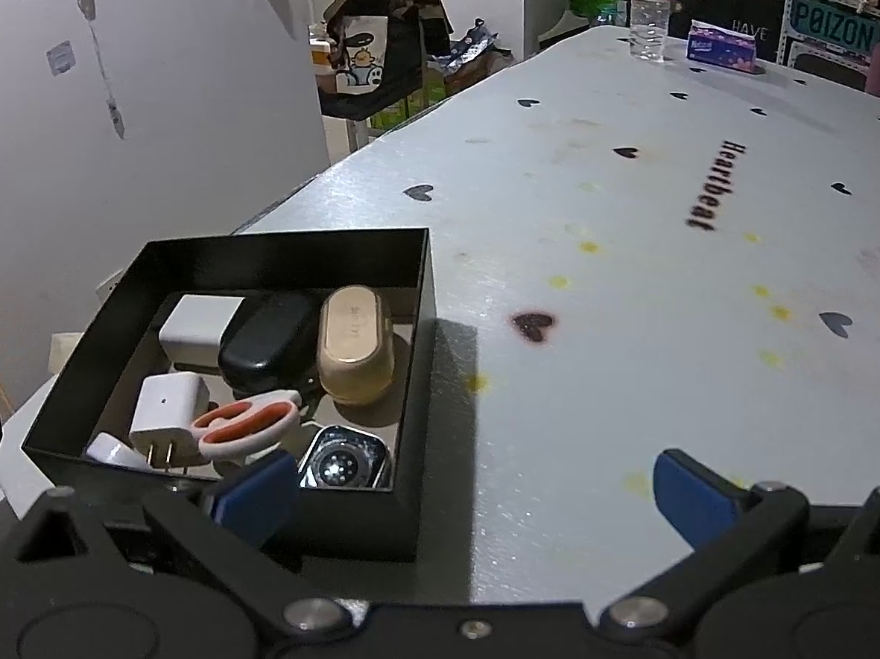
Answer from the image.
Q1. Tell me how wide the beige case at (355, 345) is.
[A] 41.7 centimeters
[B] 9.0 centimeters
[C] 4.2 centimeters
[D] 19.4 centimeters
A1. C

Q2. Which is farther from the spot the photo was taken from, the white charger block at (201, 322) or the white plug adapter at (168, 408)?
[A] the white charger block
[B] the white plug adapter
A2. A

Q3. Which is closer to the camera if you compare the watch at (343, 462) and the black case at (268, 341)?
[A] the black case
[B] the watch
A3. B

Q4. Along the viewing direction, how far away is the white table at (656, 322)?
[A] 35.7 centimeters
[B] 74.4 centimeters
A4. A

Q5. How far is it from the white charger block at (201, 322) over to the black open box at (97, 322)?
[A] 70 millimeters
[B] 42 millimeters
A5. A

